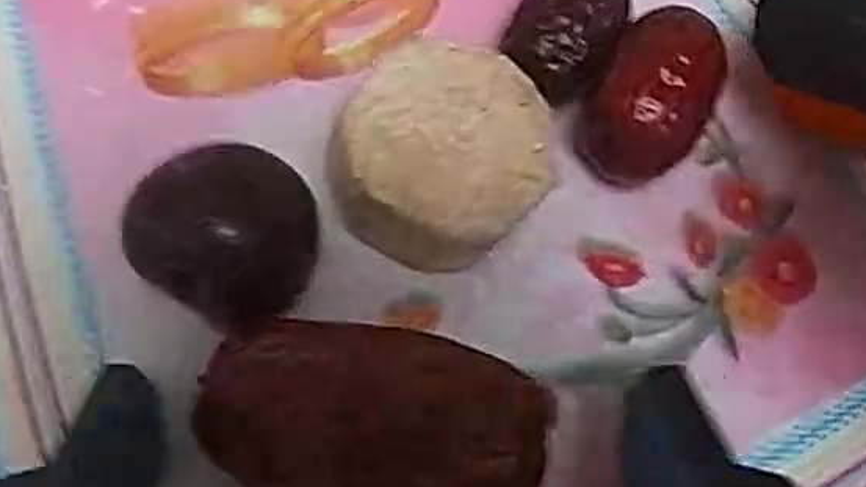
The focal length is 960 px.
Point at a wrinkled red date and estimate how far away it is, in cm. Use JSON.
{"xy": [663, 83], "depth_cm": 14.3}
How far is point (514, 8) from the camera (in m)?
0.17
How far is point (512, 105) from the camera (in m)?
0.13
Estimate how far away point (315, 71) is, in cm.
16.2
